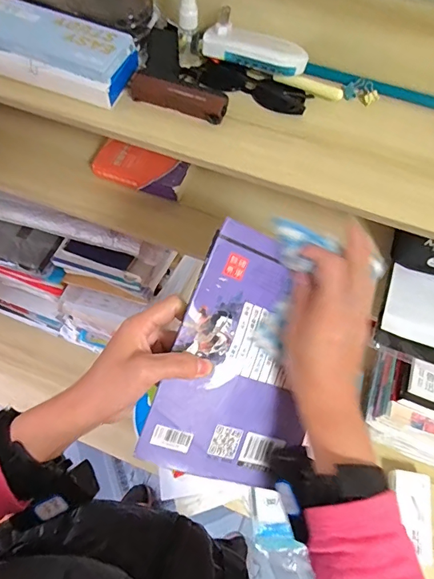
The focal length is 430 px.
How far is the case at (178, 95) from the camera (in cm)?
49.1
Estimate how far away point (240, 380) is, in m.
0.368
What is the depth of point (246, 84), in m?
0.490
